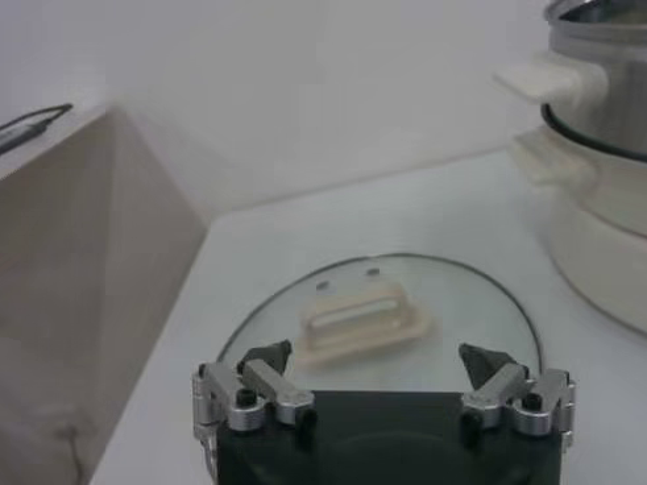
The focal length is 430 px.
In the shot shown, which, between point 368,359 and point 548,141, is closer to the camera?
point 548,141

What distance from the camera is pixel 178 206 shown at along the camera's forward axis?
70.2 cm

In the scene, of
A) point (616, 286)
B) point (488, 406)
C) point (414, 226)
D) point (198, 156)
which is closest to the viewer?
point (488, 406)

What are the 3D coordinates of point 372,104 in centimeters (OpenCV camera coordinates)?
(6.9, -19.2, 60.2)

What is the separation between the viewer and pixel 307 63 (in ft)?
1.899

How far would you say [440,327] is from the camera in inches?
14.68

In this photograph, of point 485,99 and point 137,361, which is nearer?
point 485,99

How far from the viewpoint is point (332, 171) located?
0.657 metres

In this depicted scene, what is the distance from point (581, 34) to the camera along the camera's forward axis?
248 mm

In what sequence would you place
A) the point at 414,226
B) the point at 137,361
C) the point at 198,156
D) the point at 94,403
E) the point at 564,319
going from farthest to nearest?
the point at 94,403, the point at 137,361, the point at 198,156, the point at 414,226, the point at 564,319

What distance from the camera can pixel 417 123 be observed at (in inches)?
24.09

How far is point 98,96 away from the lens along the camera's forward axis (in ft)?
2.021

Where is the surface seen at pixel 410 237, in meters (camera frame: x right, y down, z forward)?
(0.102, -0.005, 0.499)

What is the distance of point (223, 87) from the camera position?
0.601 meters

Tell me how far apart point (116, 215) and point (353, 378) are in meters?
0.527

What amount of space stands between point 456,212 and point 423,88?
191 millimetres

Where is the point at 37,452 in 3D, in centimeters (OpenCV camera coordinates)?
(-67.3, 49.6, 107.4)

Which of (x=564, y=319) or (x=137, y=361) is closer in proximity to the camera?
(x=564, y=319)

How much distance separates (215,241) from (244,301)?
16.3 centimetres

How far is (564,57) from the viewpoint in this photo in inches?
10.66

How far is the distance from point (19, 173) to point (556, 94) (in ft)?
2.412

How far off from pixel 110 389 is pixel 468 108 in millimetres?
889

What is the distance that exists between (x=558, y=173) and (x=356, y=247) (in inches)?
10.39
